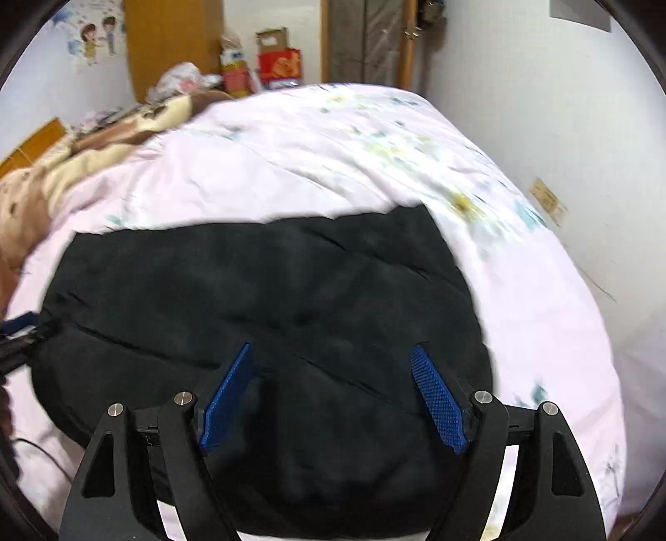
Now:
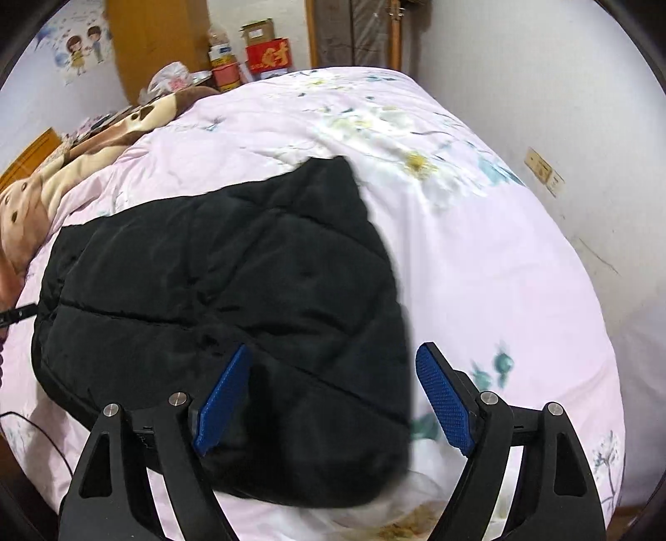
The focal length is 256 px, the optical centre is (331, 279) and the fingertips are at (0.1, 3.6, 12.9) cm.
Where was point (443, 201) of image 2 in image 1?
[490, 246]
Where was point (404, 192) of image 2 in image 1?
[454, 233]
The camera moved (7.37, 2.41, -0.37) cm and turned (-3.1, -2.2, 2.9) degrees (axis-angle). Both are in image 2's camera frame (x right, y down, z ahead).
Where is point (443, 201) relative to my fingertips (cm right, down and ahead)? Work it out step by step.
In image 1: (490, 246)
Lens distortion: too large to triangulate
Estimated depth ~ 26.1 cm
Right of the camera ~ 12.7 cm
Down from the camera ~ -8.9 cm
From the fingertips = (right, down, depth) - fingertips = (12.7, -8.9, 26.1) - (0.1, 3.6, 12.9) = (12.6, -12.5, 13.2) cm
Between the fingers? no
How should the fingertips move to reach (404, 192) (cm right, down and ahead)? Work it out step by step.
In image 1: (454, 233)
Lens distortion: too large to triangulate
Estimated depth ~ 28.5 cm
Right of the camera ~ 8.6 cm
Down from the camera ~ -10.5 cm
From the fingertips = (right, down, depth) - fingertips = (8.6, -10.5, 28.5) - (0.1, 3.6, 12.9) = (8.5, -14.1, 15.6) cm
Between the fingers? no
